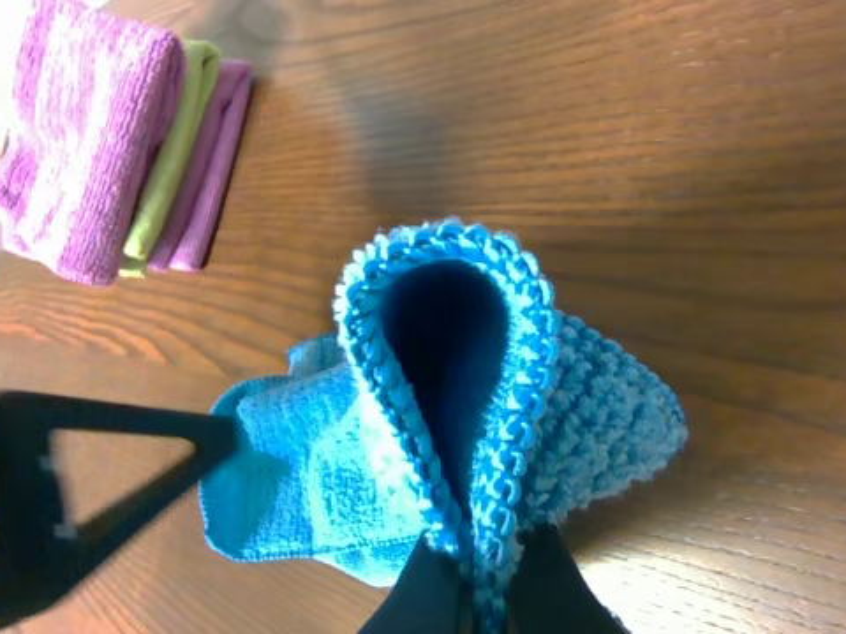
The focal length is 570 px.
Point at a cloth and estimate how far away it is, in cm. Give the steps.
Pixel: (178, 254)
Opposite edges: (174, 266), (248, 66)
Size in the image = √((248 − 174)² + (266 − 66)²) = 213 px
True size ≈ 14.1 cm
Distance from the camera = focal length × true size ÷ size in the image = 570 × 14.1 ÷ 213 = 37.7 cm
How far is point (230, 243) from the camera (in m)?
0.366
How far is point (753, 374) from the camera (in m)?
0.177
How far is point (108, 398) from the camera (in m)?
0.431
